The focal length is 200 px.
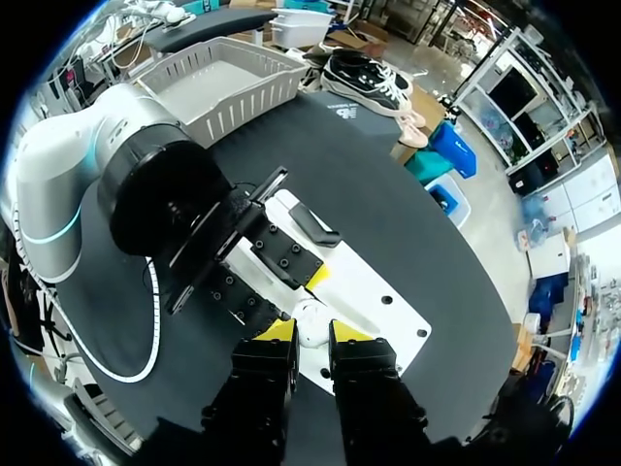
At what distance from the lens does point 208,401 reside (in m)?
0.186

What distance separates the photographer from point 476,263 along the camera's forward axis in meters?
0.306

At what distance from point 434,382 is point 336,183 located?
36.3cm

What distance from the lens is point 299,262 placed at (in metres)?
0.128

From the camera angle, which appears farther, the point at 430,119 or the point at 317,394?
the point at 430,119

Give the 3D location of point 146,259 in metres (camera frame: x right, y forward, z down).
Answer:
(-0.238, 0.216, 0.022)

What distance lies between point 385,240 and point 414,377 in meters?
0.219

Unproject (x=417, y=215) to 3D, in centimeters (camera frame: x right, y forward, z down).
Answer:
(16.8, 30.2, -4.7)

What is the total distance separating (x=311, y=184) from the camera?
0.283m

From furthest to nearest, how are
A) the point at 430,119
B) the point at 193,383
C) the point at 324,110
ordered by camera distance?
the point at 430,119
the point at 324,110
the point at 193,383

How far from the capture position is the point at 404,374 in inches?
9.27

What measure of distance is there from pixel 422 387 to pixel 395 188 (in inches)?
13.02

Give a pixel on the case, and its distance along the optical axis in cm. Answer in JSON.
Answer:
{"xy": [310, 323], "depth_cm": 11.3}

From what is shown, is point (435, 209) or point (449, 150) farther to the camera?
point (449, 150)

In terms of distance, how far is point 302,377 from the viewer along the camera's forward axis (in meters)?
0.217

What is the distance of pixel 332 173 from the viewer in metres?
0.294

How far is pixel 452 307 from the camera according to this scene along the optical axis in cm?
27.4

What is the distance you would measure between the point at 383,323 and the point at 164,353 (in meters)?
0.301
